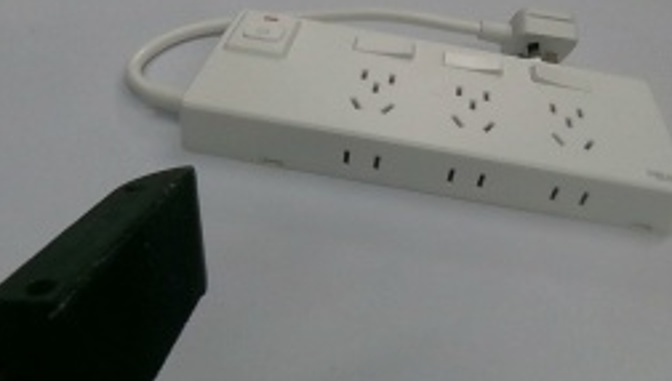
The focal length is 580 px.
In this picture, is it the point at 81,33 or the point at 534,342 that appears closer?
the point at 534,342

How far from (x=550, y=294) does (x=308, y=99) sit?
123mm

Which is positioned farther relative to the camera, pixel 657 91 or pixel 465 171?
pixel 657 91

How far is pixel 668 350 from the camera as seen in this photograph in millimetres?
195

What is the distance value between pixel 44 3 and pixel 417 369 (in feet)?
0.929

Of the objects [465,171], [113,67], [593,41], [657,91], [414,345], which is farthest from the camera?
[593,41]

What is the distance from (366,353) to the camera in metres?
0.187

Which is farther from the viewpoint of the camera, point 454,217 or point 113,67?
point 113,67

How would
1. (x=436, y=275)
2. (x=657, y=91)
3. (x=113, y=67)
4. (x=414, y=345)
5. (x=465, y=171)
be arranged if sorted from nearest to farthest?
(x=414, y=345) < (x=436, y=275) < (x=465, y=171) < (x=113, y=67) < (x=657, y=91)

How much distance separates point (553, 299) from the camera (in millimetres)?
208

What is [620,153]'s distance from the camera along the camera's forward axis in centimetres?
23.5

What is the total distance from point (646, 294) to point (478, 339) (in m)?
0.073

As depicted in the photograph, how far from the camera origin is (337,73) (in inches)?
10.15

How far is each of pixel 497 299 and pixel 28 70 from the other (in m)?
0.236

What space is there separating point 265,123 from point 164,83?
0.248 feet

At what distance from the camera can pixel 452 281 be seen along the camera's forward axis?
21.0 cm

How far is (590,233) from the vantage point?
23.4 centimetres

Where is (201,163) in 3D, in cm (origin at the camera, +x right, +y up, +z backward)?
(-5.5, 1.1, -24.4)

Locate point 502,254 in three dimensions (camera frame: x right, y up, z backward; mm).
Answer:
(65, -25, -221)

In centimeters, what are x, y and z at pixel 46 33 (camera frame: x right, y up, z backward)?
(-14.8, 8.1, -30.4)

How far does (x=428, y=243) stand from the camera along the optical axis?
222 millimetres

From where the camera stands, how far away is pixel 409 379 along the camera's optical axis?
181 millimetres

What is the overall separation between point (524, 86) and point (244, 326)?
0.551 ft
